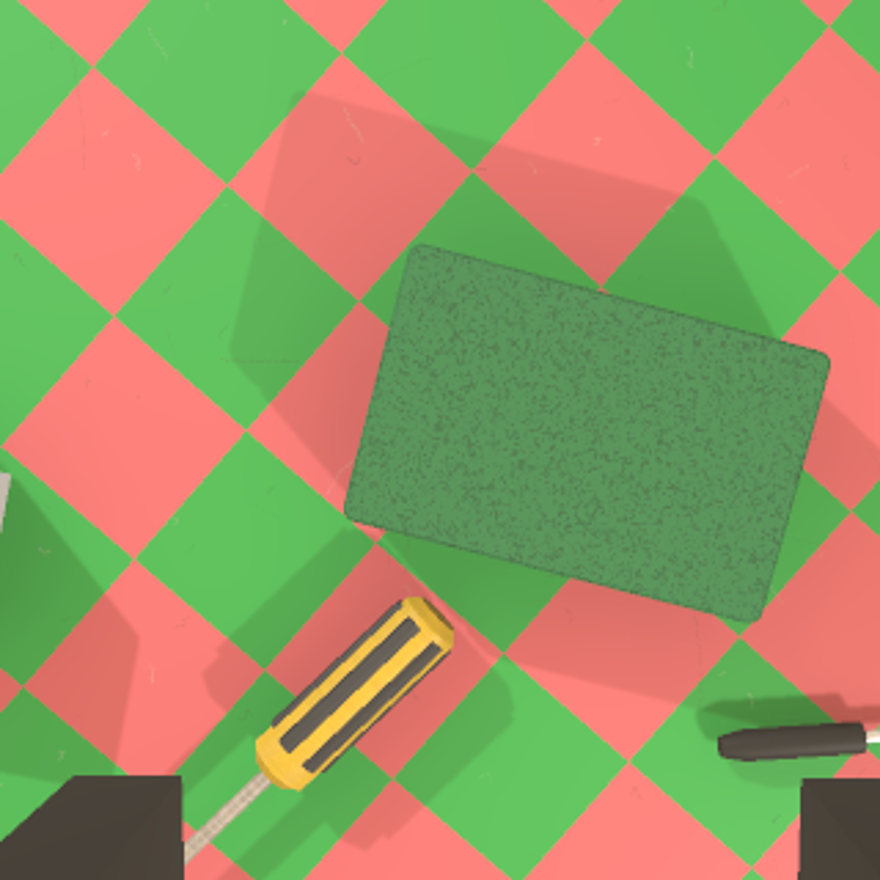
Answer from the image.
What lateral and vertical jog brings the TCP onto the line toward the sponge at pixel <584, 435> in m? right 0.023 metres, then up 0.044 metres
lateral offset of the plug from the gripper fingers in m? right 0.088 metres
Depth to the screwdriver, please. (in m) 0.287 metres
